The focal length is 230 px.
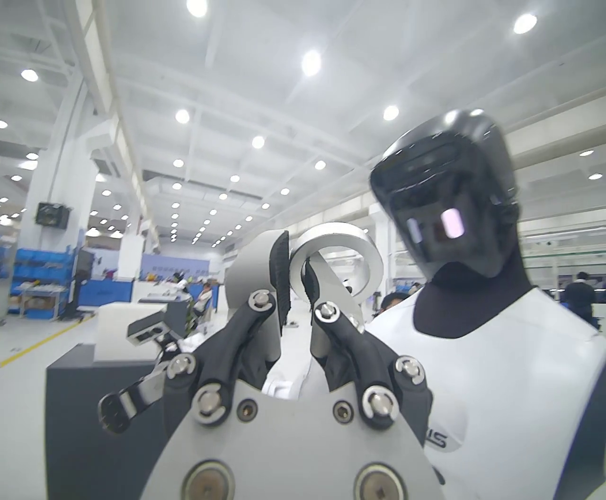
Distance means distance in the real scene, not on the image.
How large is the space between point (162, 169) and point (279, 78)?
179.58 inches

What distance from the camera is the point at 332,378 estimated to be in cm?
8.5

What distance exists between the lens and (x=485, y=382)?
21.4cm

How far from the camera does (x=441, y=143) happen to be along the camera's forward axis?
0.811 feet

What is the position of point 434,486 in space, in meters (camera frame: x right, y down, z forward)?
(0.031, 0.053, 0.046)

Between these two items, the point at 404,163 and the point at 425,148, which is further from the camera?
the point at 404,163

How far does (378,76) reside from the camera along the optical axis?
414.4 centimetres

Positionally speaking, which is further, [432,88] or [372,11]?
[432,88]

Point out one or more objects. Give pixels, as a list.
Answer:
- ring (341,233)

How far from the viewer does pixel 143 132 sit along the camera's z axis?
547.6cm

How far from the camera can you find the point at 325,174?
22.329 feet

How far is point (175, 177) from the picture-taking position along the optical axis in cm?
719.5

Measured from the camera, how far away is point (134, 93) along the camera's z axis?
449.4 centimetres

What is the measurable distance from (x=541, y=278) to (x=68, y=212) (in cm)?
1086.0

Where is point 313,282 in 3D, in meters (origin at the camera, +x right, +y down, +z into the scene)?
(0.009, 0.014, 0.111)

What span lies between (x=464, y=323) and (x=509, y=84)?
19.960 feet

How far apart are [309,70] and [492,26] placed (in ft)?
9.94
